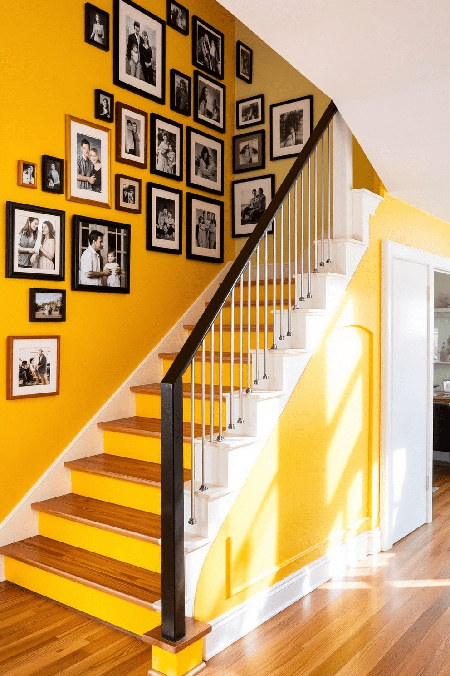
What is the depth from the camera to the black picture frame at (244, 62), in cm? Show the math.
Edges: (244, 44), (244, 81)
True size across the line of sight ~ 32.6 cm
Size in the image = 81 - 44 = 37 px
Focal length ~ 570 px
Depth = focal length * true size / size in the image = 570 * 32.6 / 37 = 502.2 cm
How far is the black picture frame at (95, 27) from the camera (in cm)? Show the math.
Edges: (86, 2), (108, 50)
True size across the line of sight ~ 34.7 cm
Size in the image = sqrt((108 - 86)**2 + (50 - 2)**2) = 53 px
Depth = focal length * true size / size in the image = 570 * 34.7 / 53 = 373.2 cm
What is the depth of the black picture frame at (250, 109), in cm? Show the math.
Edges: (263, 94), (236, 128)
True size across the line of sight ~ 37.7 cm
Size in the image = sqrt((263 - 236)**2 + (128 - 94)**2) = 43 px
Depth = focal length * true size / size in the image = 570 * 37.7 / 43 = 499.7 cm
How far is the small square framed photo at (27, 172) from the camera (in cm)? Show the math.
Edges: (27, 161), (27, 187)
True size across the line of sight ~ 14.9 cm
Size in the image = 187 - 161 = 26 px
Depth = focal length * true size / size in the image = 570 * 14.9 / 26 = 326.7 cm
